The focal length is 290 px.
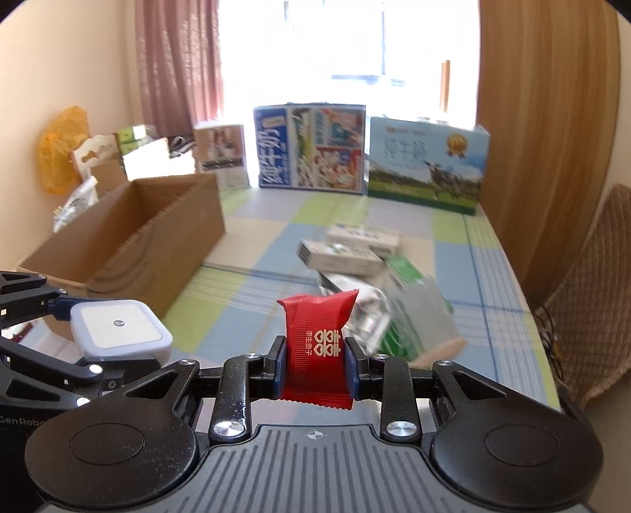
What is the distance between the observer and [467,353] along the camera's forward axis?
1.056 ft

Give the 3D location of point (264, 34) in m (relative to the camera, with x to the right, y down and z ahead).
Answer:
(-0.299, -1.445, 1.338)

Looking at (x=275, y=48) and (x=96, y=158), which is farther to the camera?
(x=275, y=48)

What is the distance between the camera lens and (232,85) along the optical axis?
141.5 centimetres

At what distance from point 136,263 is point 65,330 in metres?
0.175

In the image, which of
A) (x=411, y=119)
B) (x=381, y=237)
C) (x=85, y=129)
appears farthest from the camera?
(x=85, y=129)

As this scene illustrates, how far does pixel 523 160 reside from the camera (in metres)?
0.611

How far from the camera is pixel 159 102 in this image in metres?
1.572

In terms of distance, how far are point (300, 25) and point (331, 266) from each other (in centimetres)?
167.9

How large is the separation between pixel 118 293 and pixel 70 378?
222 millimetres

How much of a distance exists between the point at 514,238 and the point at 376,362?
2.922 feet

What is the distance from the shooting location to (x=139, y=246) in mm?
315

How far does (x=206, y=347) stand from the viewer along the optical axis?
34.2 cm

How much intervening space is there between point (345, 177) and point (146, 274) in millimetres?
506

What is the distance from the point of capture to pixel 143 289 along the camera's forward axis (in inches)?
13.03

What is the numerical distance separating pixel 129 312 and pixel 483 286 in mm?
468

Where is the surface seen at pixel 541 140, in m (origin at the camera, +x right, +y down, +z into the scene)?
(0.614, -0.358, 0.561)

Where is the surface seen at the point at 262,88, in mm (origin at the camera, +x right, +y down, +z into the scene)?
(-322, -1148, 1560)

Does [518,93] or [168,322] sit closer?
[168,322]

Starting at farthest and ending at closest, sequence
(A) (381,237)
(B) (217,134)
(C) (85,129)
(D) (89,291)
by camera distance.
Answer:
(C) (85,129)
(B) (217,134)
(A) (381,237)
(D) (89,291)

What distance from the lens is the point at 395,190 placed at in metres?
0.653

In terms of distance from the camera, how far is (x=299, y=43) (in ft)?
4.428

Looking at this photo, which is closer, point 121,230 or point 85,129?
point 121,230
